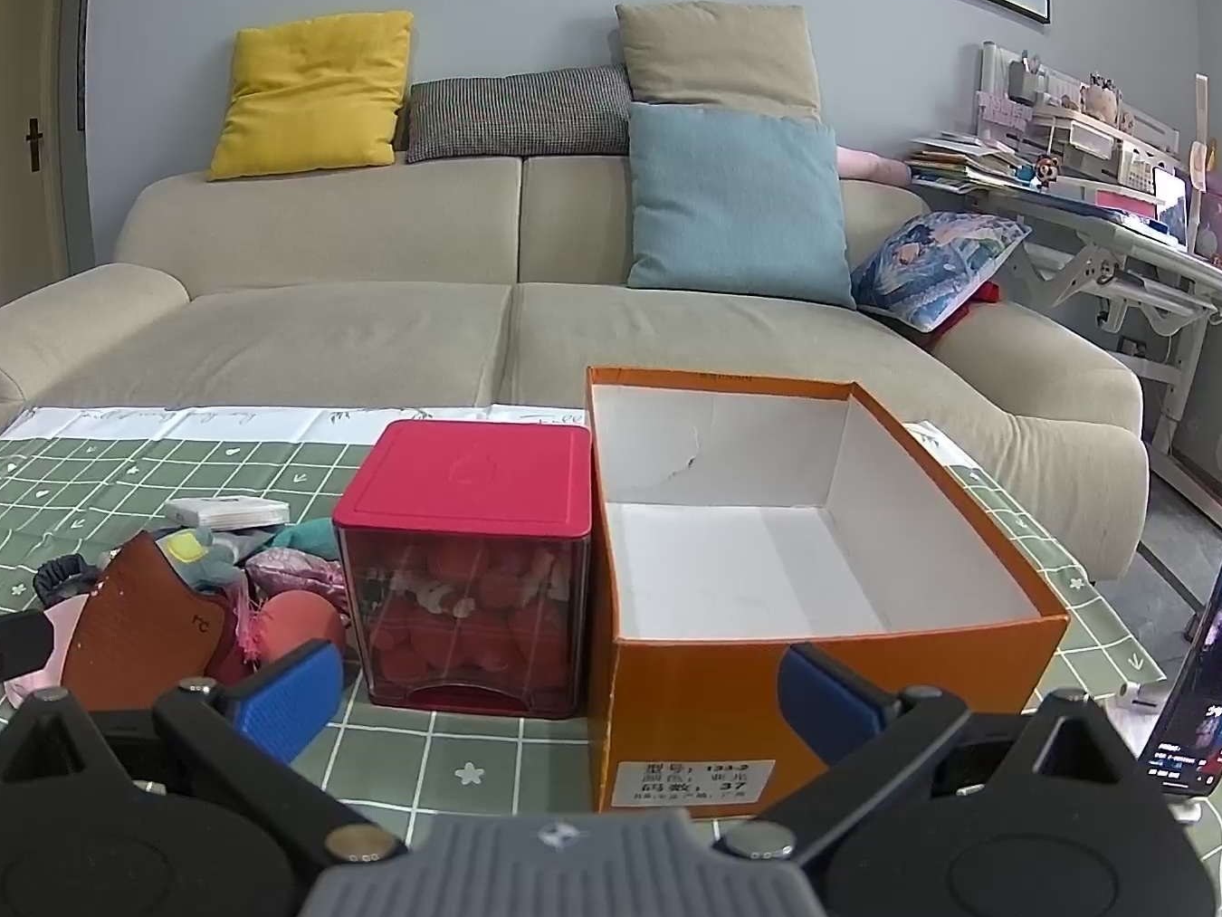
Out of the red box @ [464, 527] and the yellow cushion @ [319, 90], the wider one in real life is the yellow cushion.
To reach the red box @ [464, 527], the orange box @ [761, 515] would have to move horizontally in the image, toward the left.
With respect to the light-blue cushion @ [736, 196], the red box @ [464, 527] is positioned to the left in the frame.
